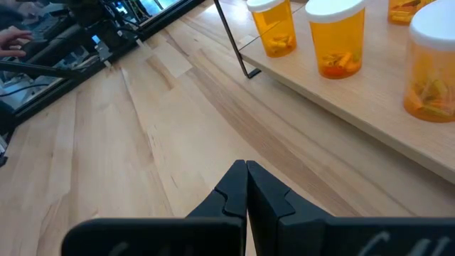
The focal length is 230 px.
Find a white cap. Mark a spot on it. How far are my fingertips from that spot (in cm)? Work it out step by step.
Where the fingertips would meet: at (248, 168), depth: about 10.9 cm
White cap: at (325, 11), depth: about 17.9 cm
Ahead = object depth - fingertip depth = 17.9 - 10.9 = 7.0 cm
Right of the fingertips: about 6.8 cm
Down from the fingertips: about -11.2 cm
Distance = sqrt(ahead^2 + right^2 + down^2) = sqrt(7.0^2 + 6.8^2 + (-11.2)^2) = 14.9 cm
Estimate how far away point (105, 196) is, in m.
0.30
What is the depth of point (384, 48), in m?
0.22
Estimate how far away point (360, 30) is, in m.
0.19
